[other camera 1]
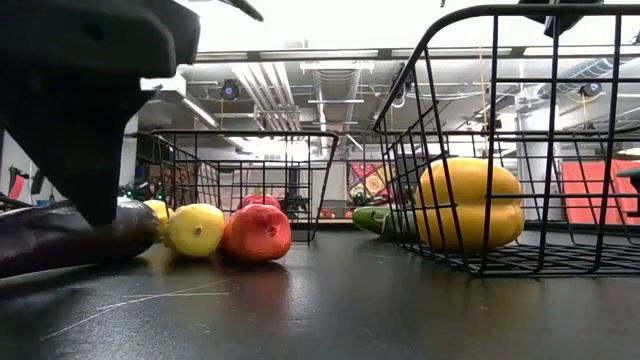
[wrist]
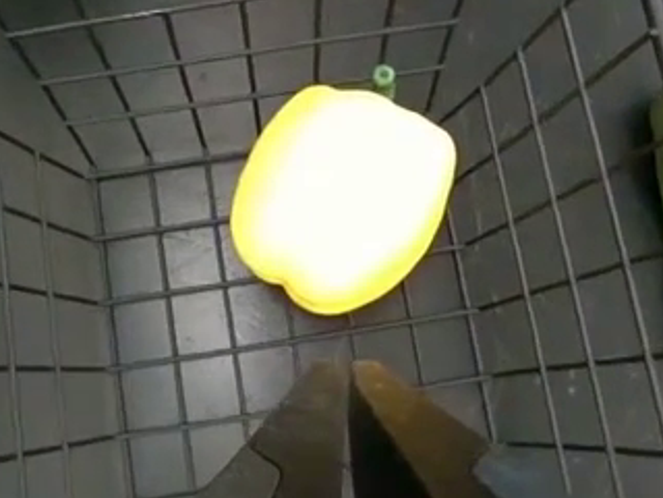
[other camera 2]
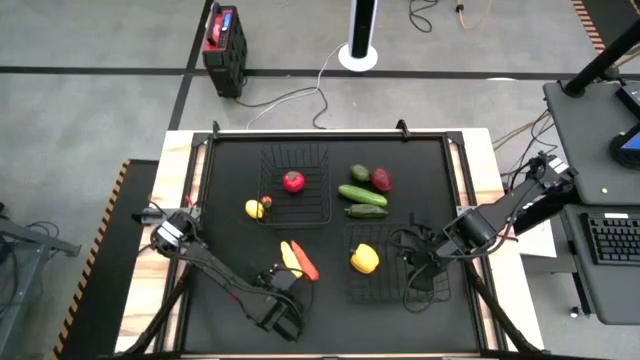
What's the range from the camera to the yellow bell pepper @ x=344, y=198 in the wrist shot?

227 millimetres

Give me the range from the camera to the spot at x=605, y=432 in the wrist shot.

223 millimetres

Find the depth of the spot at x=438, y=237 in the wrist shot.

300 millimetres

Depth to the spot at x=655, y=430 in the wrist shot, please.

287 millimetres

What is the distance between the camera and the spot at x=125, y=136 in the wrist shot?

303 millimetres

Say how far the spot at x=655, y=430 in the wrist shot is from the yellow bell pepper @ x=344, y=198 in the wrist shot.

172 millimetres

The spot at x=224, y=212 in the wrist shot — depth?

297 millimetres

